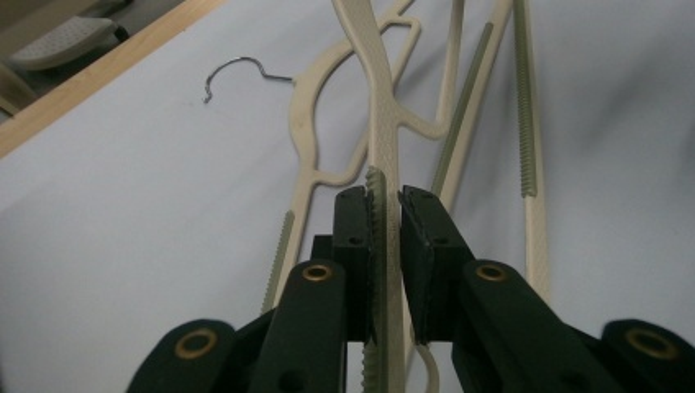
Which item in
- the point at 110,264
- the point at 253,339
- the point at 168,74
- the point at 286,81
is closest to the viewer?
the point at 253,339

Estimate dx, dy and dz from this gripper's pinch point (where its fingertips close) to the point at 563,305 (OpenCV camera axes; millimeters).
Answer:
(83, 40, 39)

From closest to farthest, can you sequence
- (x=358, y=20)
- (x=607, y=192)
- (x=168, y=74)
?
(x=358, y=20) < (x=607, y=192) < (x=168, y=74)

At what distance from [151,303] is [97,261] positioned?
0.180 ft

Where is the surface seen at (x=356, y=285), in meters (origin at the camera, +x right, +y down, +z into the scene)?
(0.002, 0.019, 0.078)

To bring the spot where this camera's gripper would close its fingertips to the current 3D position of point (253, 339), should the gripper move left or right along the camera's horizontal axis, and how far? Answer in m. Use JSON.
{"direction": "left", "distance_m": 0.027}

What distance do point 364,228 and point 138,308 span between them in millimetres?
174

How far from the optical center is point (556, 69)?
0.218m

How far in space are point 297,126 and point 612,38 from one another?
0.678 ft

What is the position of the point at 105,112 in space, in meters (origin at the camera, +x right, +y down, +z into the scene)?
(-0.202, -0.070, 0.293)

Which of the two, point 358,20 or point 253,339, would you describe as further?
point 358,20

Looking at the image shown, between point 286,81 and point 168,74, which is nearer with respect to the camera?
point 286,81

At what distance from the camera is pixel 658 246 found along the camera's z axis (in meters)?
0.156

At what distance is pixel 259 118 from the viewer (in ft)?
0.822

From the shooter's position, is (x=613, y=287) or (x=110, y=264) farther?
(x=110, y=264)

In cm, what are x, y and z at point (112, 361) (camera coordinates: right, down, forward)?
(-12.2, 8.5, 18.2)

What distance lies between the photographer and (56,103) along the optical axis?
35.1 cm

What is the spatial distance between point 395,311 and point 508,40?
0.227m

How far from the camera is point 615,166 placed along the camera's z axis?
17.9cm

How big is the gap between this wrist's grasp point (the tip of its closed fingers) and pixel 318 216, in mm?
90

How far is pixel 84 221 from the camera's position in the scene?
0.775 feet

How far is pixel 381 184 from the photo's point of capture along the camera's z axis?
0.095m

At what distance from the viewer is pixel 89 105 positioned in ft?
0.995

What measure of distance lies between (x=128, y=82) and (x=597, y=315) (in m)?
0.369

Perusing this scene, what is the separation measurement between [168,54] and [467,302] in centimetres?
34.4

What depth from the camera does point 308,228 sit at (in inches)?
7.80

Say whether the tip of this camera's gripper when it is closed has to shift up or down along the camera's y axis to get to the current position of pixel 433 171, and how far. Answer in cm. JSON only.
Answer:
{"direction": "up", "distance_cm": 2.2}
